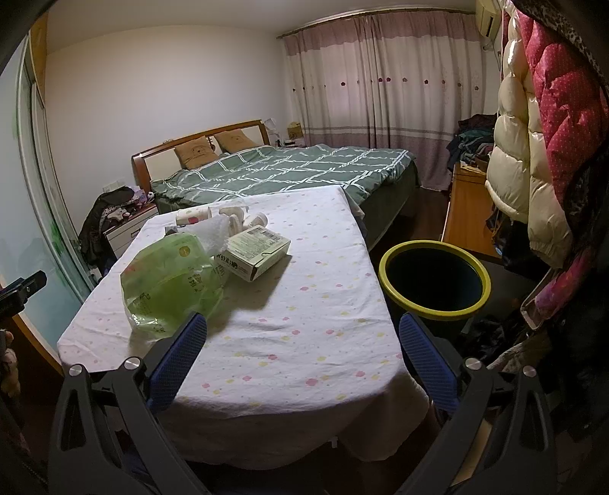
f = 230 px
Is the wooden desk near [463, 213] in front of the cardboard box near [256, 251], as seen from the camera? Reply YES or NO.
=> NO
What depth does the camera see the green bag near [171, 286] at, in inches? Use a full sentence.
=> The camera is separated from the green bag near [171, 286] by 10.2 in.
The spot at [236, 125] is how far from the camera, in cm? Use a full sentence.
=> The spot at [236, 125] is at a depth of 276.0 cm.
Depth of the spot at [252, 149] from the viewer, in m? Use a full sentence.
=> The distance between the lens and the spot at [252, 149] is 2.642 m.
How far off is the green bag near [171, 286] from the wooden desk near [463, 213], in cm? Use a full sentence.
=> The estimated distance from the green bag near [171, 286] to the wooden desk near [463, 213] is 108.3 cm.
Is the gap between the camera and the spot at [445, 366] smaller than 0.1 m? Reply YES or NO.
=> YES
